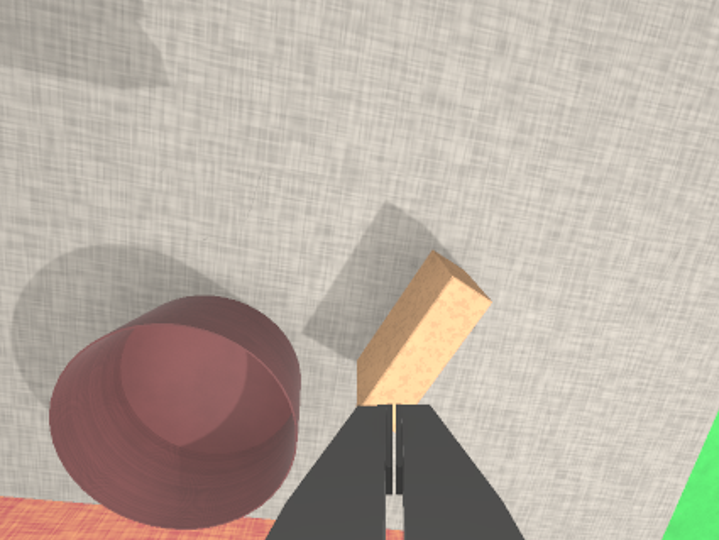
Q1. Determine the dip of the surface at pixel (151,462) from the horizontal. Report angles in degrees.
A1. 85°

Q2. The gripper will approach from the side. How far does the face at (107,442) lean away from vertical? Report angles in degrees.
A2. 5°

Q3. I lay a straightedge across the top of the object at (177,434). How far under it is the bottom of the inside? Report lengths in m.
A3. 0.063 metres

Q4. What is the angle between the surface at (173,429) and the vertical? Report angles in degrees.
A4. 90°

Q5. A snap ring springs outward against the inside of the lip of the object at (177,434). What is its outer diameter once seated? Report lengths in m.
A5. 0.122 metres

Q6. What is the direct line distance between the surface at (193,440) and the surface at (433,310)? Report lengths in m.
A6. 0.198 metres

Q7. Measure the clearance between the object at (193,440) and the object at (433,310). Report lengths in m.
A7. 0.032 metres

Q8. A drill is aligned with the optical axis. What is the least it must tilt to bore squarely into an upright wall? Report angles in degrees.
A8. 76°

